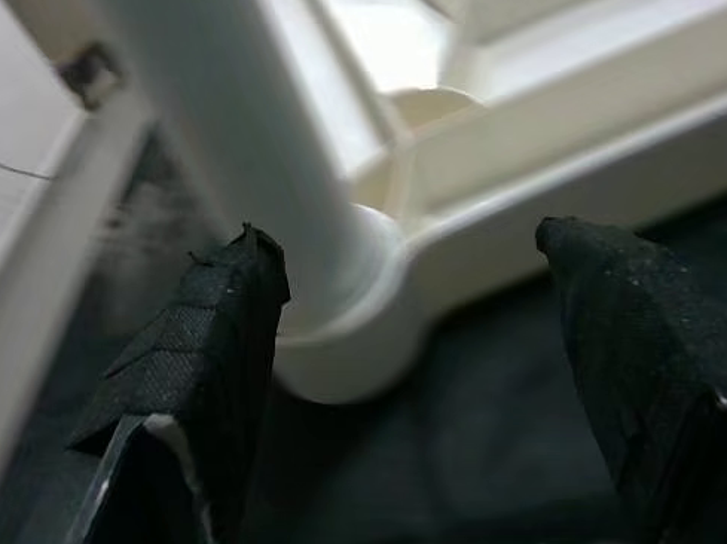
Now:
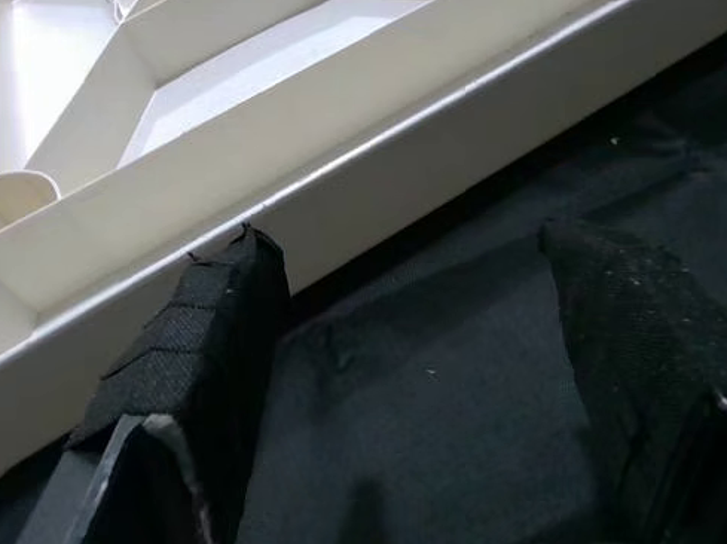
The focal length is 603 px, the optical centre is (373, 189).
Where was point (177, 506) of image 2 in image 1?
on the gripper
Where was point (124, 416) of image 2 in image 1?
on the gripper
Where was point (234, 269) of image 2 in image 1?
on the gripper
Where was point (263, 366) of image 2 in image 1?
on the gripper
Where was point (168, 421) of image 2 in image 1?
on the gripper
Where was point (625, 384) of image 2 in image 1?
on the gripper
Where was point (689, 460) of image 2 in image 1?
on the gripper
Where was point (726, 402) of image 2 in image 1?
on the gripper
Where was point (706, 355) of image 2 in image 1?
on the gripper
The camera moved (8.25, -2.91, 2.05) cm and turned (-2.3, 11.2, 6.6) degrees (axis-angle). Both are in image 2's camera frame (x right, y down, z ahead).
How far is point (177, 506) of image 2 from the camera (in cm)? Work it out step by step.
Same point in image 1: it moves with the camera, so can't triangulate
Depth by eye ≈ 6.3 cm
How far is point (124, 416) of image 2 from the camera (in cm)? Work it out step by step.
Same point in image 1: it moves with the camera, so can't triangulate
Depth by eye ≈ 6.0 cm
